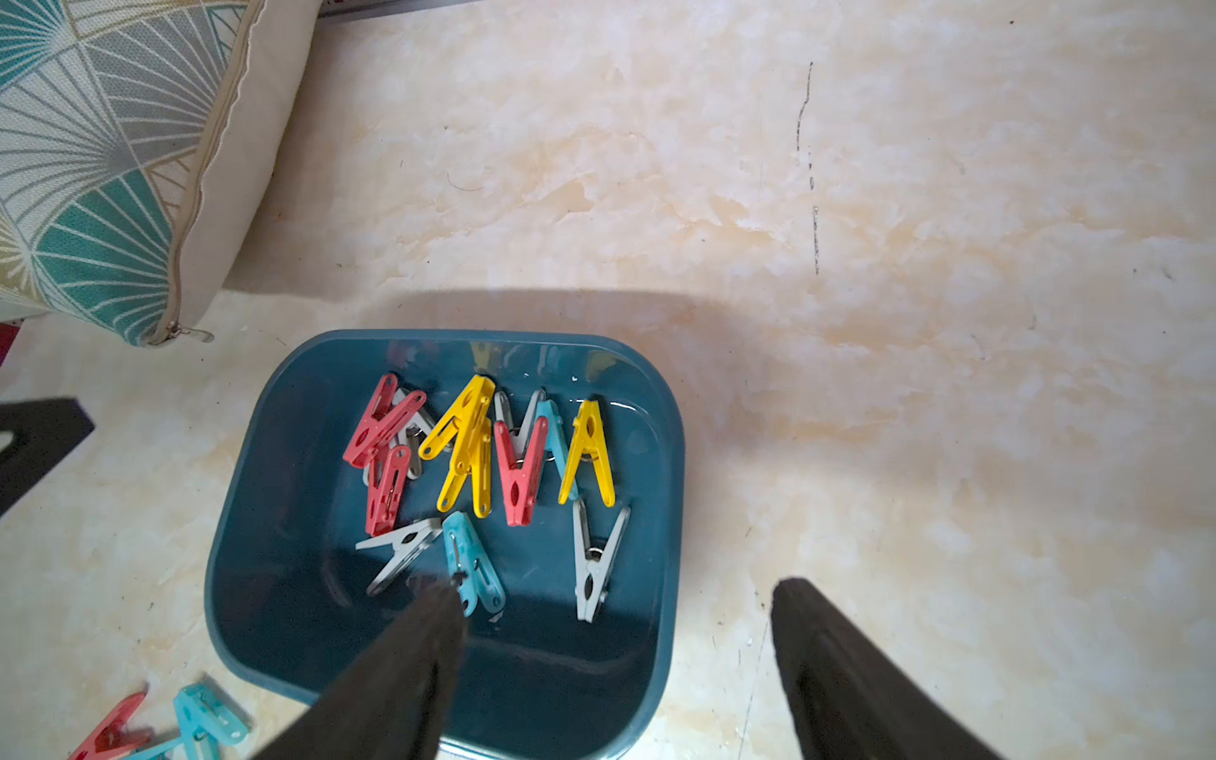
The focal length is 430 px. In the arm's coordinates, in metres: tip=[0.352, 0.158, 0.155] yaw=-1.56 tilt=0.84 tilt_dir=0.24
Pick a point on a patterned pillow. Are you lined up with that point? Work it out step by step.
Patterned pillow: at (116, 72)
Where the gripper would land if lowered straight down: (661, 586)
Gap right in the image ≈ -0.307 m
Gap up in the image ≈ 0.259 m
Image right, in the arm's axes = (cos(yaw), sin(yaw)) = (cos(-1.56), sin(-1.56)) = (0.011, -1.000)
Image up, in the arm's axes = (-sin(yaw), cos(yaw)) = (1.000, 0.011)
Move = gap right * image right + gap up * image up = -0.307 * (0.011, -1.000) + 0.259 * (1.000, 0.011) = (0.256, 0.310) m
Target = tip + move = (0.352, 0.158) + (0.256, 0.310) = (0.608, 0.468) m
Length of the move = sqrt(0.256^2 + 0.310^2) = 0.402 m
Lined up (within 0.02 m)? 0.402 >= 0.02, so no
